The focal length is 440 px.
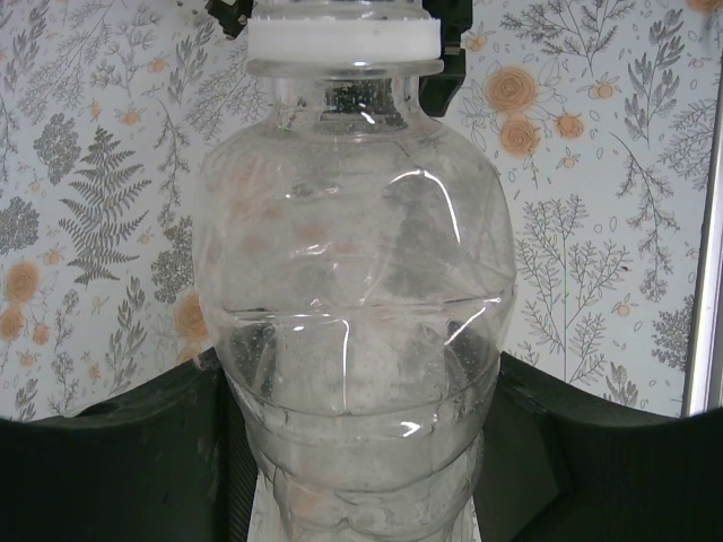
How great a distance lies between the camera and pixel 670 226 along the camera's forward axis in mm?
320

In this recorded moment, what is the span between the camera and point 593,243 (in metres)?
0.33

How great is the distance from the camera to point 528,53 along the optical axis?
0.36m

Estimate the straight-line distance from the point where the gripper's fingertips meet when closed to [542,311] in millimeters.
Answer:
227

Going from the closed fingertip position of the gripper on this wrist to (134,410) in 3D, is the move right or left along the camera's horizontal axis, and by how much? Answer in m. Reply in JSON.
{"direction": "left", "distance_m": 0.039}

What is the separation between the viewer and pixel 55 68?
0.46 m

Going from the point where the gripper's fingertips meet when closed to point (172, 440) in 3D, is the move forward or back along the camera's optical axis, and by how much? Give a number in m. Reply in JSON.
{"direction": "back", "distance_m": 0.075}

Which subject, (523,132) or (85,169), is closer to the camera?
(523,132)

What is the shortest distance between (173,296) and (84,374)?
112mm

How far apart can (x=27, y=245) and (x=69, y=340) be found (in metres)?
0.11

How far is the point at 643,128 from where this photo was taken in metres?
0.33

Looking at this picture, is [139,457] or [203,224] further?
[203,224]

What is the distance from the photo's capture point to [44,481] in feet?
0.17

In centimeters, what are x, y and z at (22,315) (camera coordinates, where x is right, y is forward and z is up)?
(-32.4, 42.4, -4.2)

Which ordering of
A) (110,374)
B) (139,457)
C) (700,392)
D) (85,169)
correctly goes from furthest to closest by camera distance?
(85,169) > (110,374) > (700,392) > (139,457)

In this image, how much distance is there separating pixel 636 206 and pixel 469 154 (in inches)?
5.11

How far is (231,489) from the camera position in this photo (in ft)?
0.34

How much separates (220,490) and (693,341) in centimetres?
33.9

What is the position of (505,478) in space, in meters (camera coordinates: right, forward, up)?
(0.030, 0.089, -0.042)

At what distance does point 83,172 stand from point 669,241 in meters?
0.52

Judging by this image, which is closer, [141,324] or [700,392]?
[700,392]

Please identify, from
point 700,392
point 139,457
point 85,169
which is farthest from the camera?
point 85,169

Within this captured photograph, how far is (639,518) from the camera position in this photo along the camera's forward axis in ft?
0.17

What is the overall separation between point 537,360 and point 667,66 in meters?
0.25

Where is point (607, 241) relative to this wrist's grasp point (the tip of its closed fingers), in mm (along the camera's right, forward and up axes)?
(185, 178, 42)

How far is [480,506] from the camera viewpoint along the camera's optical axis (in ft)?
0.36

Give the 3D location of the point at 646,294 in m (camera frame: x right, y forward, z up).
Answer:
(0.209, 0.317, -0.016)
